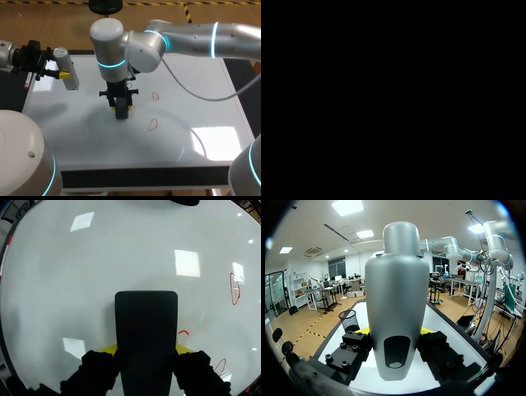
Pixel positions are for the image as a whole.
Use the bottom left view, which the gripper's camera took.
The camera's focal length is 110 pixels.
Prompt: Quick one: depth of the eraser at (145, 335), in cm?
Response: approximately 7.9 cm

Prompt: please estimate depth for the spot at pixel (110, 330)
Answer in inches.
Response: approximately 4.5 in

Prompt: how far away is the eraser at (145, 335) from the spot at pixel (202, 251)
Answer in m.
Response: approximately 0.129 m

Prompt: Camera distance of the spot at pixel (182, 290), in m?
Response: approximately 0.113 m

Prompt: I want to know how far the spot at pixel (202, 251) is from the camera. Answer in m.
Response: approximately 0.113 m

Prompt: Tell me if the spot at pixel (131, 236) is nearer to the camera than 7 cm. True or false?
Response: false

